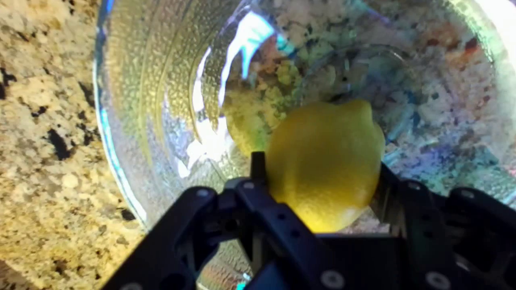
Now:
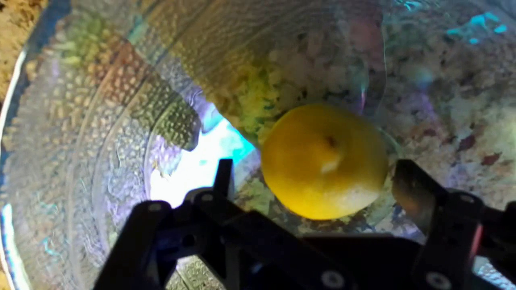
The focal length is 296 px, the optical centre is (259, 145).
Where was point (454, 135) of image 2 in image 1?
[457, 39]
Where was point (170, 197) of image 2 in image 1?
[215, 136]
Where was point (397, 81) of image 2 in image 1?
[390, 0]
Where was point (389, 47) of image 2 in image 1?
out of view
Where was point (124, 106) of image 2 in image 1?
[166, 55]
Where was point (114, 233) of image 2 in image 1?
[177, 158]
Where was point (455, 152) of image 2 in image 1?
[462, 56]
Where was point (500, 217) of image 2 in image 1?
on the gripper
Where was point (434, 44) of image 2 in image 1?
out of view
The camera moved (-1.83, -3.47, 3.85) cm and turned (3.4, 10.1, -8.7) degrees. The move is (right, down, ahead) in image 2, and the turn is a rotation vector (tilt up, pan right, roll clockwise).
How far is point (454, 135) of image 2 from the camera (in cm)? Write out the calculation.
Match in image 1: (457, 39)
Lens distortion: small
Corrected for the turn = (457, 39) rotated by (-3.4, -10.1, 8.7) degrees = (397, 91)
Parallax in x = 397 - 454 = -57 px
Pixels from centre = 397 - 259 = 138 px
Depth = (focal length * move right - pixels from centre * move ahead) / parallax = (296 * (-1.83) - 138 * 3.85) / (-57) = (-541.68 - 531.3) / (-57) = -1072.98 / (-57) = 18.8 cm
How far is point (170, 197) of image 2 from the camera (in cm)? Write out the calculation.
Match in image 1: (215, 136)
Lens distortion: small
Corrected for the turn = (215, 136) rotated by (-3.4, -10.1, 8.7) degrees = (161, 143)
Parallax in y = 143 - 197 = -54 px
Pixels from centre = 143 - 145 = -2 px
Depth = (focal length * move down - pixels from centre * move ahead) / parallax = (296 * (-3.47) - (-2) * 3.85) / (-54) = (-1027.12 - (-7.7)) / (-54) = -1019.42 / (-54) = 18.9 cm
